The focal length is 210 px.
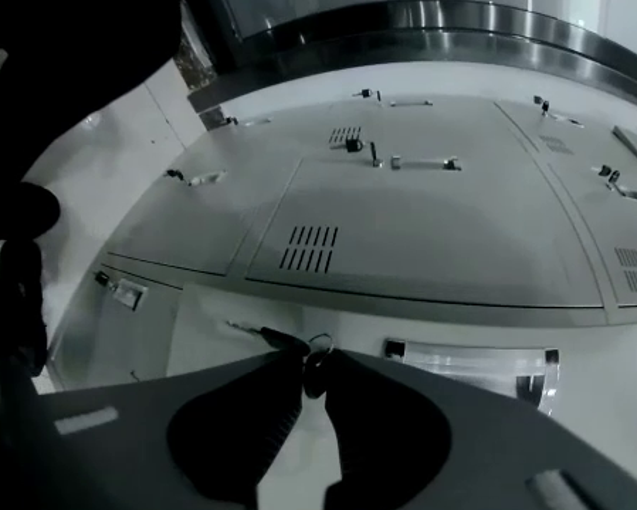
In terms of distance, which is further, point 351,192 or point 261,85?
point 261,85

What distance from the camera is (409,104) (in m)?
0.446

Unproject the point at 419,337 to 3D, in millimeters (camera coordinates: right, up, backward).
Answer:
(95, -77, -183)

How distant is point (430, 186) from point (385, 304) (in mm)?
190

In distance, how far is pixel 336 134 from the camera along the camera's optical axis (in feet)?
1.409

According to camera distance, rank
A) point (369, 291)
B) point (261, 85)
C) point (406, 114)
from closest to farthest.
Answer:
1. point (369, 291)
2. point (406, 114)
3. point (261, 85)

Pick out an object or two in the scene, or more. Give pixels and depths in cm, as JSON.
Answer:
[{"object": "handle", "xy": [475, 361], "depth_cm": 15.5}]

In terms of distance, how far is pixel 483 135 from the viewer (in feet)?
1.054

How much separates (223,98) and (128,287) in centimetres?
59.8

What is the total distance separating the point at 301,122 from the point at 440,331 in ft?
1.844

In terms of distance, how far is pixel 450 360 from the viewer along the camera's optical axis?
16.3cm

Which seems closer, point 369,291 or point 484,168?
point 369,291

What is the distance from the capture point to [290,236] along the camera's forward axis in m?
0.294

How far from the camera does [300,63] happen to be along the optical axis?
45.3 cm

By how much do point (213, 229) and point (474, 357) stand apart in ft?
1.309

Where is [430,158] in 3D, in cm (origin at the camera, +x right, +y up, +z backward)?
(18.6, 16.1, -31.5)

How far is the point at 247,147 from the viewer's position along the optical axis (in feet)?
1.674

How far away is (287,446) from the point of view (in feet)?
0.522
